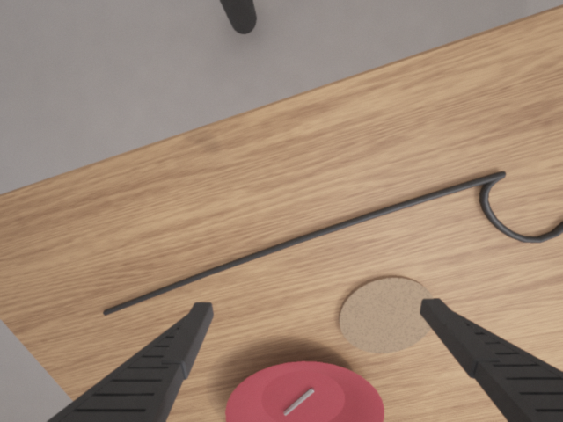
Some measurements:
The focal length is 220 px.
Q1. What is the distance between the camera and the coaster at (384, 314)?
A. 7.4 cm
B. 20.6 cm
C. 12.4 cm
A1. B. 20.6 cm

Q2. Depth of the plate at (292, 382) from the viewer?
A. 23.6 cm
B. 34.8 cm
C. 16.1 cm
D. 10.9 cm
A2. A. 23.6 cm

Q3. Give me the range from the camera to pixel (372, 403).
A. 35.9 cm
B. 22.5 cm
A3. B. 22.5 cm

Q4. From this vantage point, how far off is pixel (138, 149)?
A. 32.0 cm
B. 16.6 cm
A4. B. 16.6 cm

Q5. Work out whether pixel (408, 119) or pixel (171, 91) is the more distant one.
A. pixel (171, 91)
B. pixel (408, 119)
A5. A. pixel (171, 91)

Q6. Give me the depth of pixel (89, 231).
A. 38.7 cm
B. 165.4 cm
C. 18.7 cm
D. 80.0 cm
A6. C. 18.7 cm

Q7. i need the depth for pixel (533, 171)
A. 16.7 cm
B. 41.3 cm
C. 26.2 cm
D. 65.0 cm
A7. A. 16.7 cm

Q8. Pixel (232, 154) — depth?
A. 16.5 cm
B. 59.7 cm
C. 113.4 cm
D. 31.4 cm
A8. A. 16.5 cm

